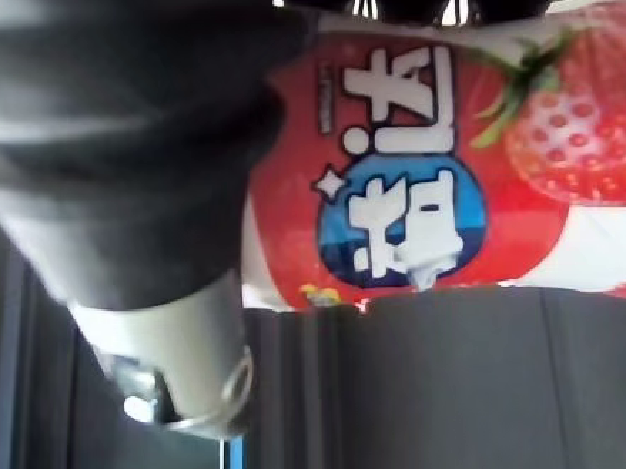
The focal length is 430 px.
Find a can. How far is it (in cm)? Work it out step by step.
Position in the image: (563, 150)
Edge pixels: (491, 27), (499, 282)
Size in the image = √((499 - 491)² + (282 - 27)²) = 255 px
Physical size ≈ 5.1 cm
Distance from the camera = focal length × physical size / size in the image = 430 × 5.1 / 255 = 8.6 cm
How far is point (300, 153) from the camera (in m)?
0.08
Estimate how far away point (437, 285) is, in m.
0.09
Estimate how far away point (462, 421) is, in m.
0.51
